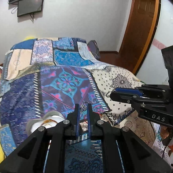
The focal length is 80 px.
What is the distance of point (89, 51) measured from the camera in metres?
0.732

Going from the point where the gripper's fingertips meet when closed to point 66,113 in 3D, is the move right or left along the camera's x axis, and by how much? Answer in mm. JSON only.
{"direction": "left", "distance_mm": 51}

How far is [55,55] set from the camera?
21.05 inches

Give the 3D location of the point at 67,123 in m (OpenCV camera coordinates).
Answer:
(-0.019, 0.037, 0.075)

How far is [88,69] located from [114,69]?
13.1 cm

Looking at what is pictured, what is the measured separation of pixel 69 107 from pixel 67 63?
350mm

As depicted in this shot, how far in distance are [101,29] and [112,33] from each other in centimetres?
36.2

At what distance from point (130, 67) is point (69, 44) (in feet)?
5.424

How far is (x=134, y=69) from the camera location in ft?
3.742

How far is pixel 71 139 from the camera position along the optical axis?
0.219 ft

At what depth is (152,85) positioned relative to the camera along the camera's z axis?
5.31 inches

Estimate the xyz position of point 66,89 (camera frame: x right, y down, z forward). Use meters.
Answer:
(-0.063, 0.009, 0.260)

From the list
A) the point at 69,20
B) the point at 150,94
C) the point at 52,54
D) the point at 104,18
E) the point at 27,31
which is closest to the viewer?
the point at 150,94

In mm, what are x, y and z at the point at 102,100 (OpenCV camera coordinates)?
(54, 49, 275)

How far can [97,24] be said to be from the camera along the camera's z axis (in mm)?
1277

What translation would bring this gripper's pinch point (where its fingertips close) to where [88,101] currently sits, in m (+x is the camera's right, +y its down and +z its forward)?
(0.009, 0.016, 0.130)

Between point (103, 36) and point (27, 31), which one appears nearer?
point (27, 31)

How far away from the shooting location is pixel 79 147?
0.491 ft

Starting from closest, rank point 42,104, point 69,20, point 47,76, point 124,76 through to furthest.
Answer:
1. point 42,104
2. point 47,76
3. point 124,76
4. point 69,20

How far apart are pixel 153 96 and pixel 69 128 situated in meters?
0.159

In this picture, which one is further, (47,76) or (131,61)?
(131,61)

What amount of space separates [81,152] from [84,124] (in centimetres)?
7.8

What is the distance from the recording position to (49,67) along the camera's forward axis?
0.317m

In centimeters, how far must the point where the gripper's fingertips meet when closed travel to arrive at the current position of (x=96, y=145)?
11.7

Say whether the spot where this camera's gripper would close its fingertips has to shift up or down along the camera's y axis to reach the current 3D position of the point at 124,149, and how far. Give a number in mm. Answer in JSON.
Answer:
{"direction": "down", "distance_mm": 19}

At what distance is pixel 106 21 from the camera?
1.287 m

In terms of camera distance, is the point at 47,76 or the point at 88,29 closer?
the point at 47,76
